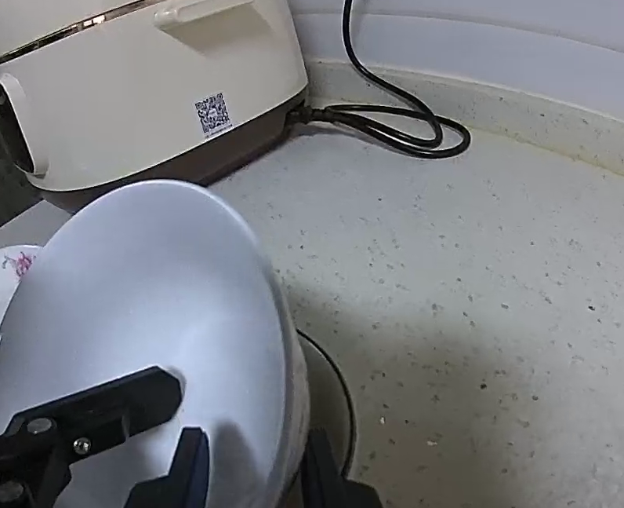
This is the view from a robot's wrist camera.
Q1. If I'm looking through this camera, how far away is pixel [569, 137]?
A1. 37.6 cm.

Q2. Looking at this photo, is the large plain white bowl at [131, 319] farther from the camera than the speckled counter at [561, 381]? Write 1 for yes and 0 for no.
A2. 0

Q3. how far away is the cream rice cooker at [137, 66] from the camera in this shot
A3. 32.3 cm from the camera.

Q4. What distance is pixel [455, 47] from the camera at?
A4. Somewhere near 42.6 cm.

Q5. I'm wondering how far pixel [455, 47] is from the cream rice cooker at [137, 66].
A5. Estimated: 28.7 cm.

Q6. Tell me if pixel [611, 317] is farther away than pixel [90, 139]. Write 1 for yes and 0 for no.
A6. 0

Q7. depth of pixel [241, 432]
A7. Pixel [241, 432] sits about 14.0 cm away.

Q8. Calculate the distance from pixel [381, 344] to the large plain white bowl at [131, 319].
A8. I'd say 11.9 cm.

